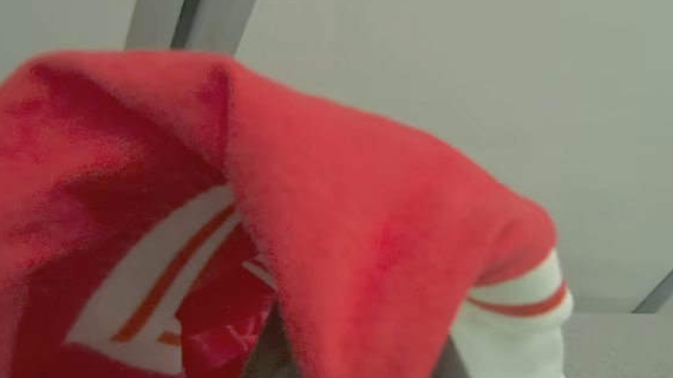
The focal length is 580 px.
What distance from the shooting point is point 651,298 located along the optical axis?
1066 millimetres

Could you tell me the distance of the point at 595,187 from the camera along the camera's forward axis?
774mm

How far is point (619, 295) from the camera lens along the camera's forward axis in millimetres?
1016

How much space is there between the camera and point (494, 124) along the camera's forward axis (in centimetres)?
62.8

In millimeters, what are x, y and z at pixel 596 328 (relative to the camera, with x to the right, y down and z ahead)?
(194, 105, 431)

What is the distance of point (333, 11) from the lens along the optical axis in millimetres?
475

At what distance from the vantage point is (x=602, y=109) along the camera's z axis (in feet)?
2.237

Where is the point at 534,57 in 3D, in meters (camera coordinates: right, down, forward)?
(0.202, -0.134, 0.590)

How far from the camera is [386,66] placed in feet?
1.735

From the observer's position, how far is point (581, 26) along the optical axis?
588mm

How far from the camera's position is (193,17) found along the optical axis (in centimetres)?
43.6
